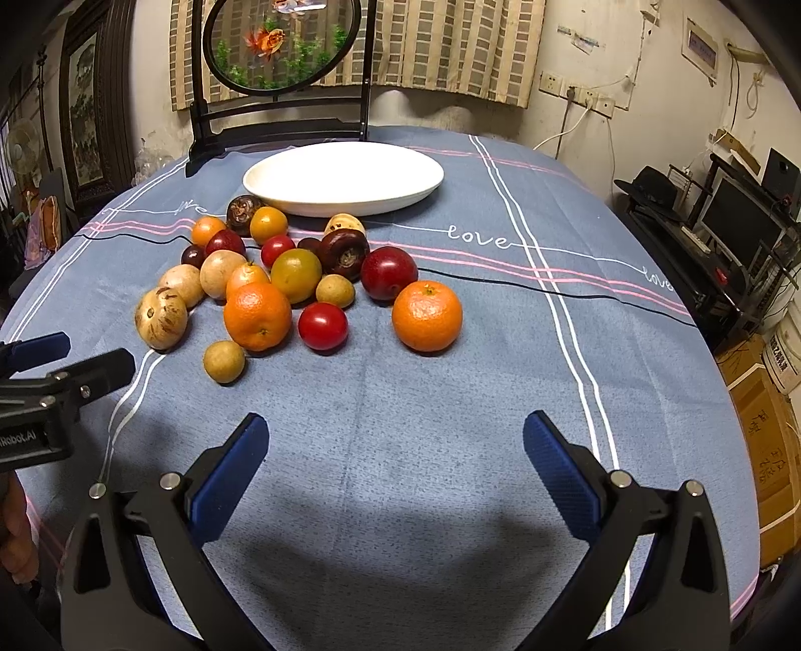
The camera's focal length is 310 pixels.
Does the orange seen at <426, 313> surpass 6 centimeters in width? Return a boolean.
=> False
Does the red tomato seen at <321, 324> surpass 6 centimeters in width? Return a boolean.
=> False
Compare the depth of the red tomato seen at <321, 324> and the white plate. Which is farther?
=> The white plate.
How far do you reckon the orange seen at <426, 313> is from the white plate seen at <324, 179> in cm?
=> 30.1 centimeters.
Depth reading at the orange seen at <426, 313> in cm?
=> 18.2 centimeters.
